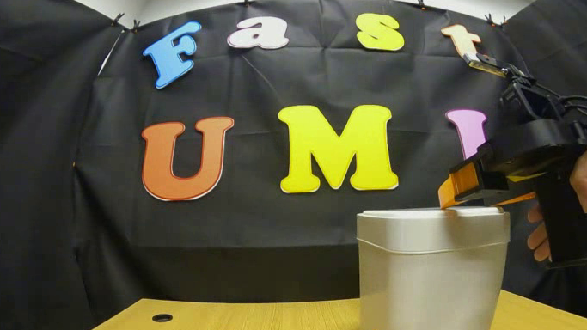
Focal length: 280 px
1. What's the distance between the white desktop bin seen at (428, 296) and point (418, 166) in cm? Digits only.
59.0
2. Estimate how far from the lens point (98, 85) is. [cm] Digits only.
79.6
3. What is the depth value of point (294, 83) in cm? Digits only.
82.9
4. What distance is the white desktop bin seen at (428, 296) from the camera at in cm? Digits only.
23.4
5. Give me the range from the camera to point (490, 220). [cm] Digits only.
24.7
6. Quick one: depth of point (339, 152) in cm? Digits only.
75.7
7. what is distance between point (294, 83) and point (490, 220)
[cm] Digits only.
71.2
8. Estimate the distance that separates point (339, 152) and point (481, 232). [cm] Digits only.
53.2
